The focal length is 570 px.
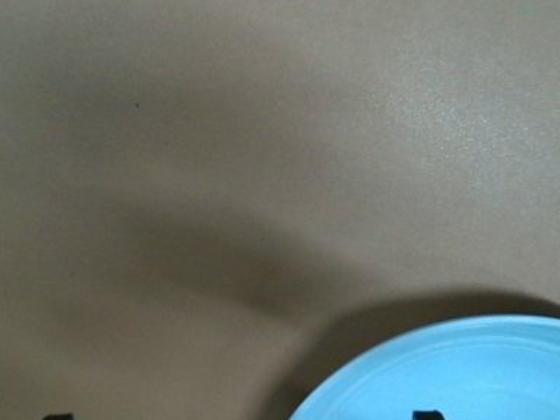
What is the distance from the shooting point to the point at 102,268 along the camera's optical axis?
235 mm

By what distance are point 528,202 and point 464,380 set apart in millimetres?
75

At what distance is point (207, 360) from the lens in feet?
0.785

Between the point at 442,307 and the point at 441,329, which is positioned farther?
the point at 442,307

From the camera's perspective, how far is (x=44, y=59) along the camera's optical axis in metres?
0.221

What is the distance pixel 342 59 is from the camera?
213 millimetres

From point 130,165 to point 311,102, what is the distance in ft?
0.248

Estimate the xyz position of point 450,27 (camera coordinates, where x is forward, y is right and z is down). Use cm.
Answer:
(20.9, 6.2, -6.7)

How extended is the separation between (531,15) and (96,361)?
221 mm

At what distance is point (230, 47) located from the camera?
215mm

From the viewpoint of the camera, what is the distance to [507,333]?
0.214 m

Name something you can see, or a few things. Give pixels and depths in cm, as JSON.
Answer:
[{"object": "blue plate", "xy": [546, 404], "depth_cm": 22.7}]

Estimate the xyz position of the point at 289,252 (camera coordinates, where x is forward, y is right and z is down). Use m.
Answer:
(0.228, 0.004, 0.017)

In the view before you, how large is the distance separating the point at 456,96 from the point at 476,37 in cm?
2.2

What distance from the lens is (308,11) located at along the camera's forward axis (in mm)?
211

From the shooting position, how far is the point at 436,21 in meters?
0.209
